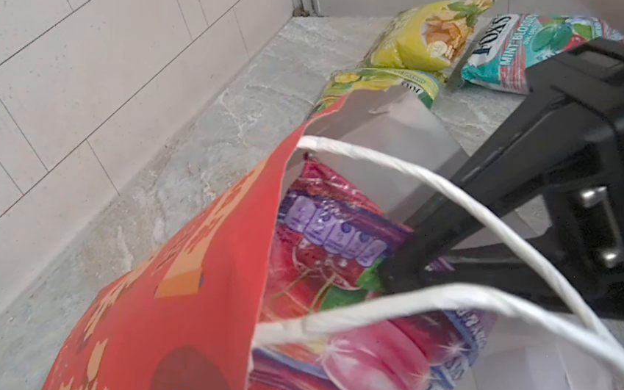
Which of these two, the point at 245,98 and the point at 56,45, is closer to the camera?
the point at 56,45

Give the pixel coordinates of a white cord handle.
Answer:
(369,316)

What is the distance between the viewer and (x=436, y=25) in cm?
60.3

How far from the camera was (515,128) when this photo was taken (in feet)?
0.620

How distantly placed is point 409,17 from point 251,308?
58.8cm

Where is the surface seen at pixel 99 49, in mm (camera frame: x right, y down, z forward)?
(-259, -164, 552)

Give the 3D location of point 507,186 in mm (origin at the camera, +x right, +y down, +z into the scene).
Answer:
(63, -3, 179)

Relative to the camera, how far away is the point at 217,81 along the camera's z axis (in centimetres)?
74.0

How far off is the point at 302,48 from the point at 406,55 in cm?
19.9

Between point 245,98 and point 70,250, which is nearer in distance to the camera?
point 70,250

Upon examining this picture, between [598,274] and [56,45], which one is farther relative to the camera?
[56,45]

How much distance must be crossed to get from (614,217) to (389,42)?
18.93 inches

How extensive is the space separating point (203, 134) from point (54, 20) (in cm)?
22.7

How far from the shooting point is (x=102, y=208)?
1.970 feet

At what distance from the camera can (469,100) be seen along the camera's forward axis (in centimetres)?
57.6

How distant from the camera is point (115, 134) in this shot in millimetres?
594

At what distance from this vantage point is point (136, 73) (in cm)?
60.4

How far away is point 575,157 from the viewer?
0.561 feet
